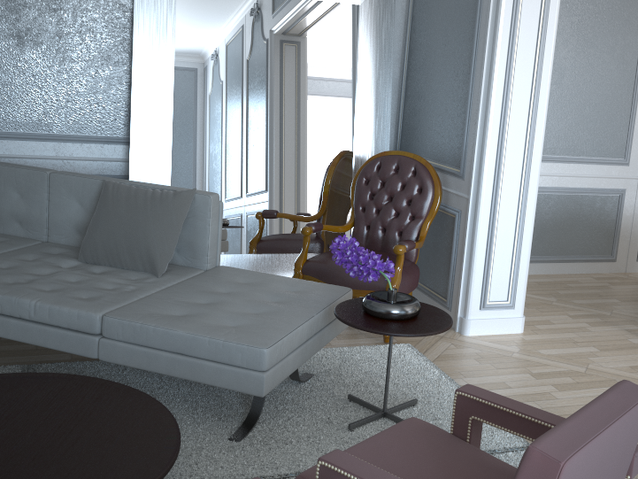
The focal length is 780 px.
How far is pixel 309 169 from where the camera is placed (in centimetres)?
424

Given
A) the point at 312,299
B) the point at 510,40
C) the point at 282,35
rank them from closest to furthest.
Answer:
the point at 312,299 → the point at 510,40 → the point at 282,35

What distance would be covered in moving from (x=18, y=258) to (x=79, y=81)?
1.14m

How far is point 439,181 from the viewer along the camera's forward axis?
3.86 metres

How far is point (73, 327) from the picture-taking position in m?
2.65

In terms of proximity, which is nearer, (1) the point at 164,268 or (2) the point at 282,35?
(1) the point at 164,268

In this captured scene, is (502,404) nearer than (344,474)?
No

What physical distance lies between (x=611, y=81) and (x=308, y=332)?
3248 mm

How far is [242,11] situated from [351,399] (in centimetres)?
215

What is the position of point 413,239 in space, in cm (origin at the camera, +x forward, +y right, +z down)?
(387, 47, 0)

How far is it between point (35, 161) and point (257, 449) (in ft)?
7.04

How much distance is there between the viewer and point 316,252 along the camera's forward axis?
14.1ft

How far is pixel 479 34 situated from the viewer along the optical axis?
3.62 metres

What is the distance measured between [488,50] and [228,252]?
1681 mm

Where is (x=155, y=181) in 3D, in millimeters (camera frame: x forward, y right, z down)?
(3980, -821, -295)

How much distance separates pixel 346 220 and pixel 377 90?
2.42 ft

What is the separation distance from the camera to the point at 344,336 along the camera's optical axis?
12.1ft

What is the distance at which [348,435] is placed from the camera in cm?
267

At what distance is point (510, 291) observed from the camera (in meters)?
3.82

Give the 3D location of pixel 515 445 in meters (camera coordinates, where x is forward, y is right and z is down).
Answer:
(2.68, 0.67, 0.70)

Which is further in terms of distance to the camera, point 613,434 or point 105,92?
point 105,92

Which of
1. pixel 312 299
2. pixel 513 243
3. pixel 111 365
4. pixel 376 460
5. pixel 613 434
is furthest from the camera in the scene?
pixel 513 243

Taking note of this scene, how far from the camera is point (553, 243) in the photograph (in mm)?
5082
